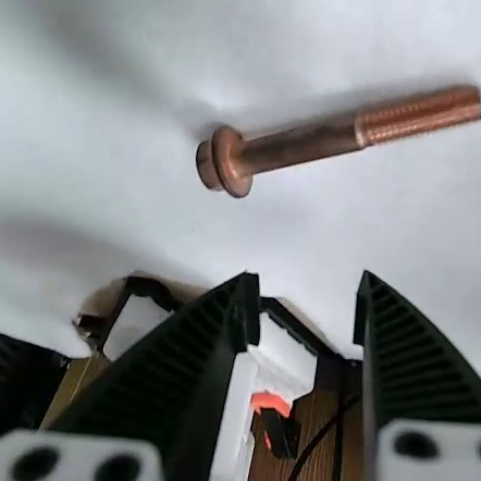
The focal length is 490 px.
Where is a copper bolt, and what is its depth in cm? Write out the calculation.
Position in the image: (230, 159)
Edge pixels: (197, 167), (477, 120)
Size in pixels = sqrt((477 - 197)**2 + (167 - 120)**2) = 284 px
Real size ~ 7.7 cm
Distance = focal length * real size / size in pixels = 490 * 7.7 / 284 = 13.3 cm
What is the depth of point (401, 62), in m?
0.121
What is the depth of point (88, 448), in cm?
7.3
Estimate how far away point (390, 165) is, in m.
0.145
